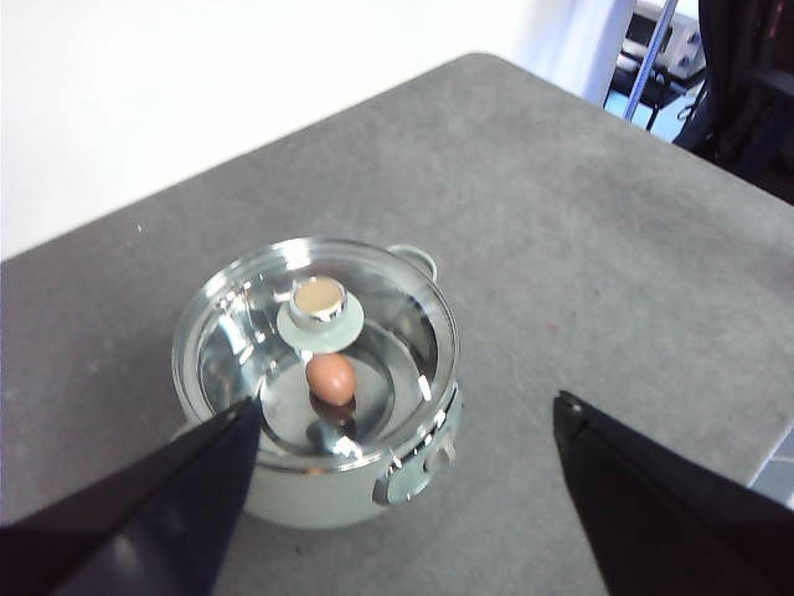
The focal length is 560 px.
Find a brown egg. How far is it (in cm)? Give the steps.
Location: (329, 371)
Opposite edges: (307, 379), (355, 379)
Span in pixels = 355 - 307 = 48 px
True span ~ 4.7 cm
Distance = focal length * true span / span in pixels = 560 * 4.7 / 48 = 54.8 cm
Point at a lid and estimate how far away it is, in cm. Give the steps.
Location: (299, 298)
Opposite edges: (173, 355), (455, 355)
Span in pixels = 455 - 173 = 282 px
True span ~ 23.9 cm
Distance = focal length * true span / span in pixels = 560 * 23.9 / 282 = 47.5 cm
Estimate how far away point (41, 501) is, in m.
0.526
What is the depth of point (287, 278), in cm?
55.3
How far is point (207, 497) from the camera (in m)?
0.103
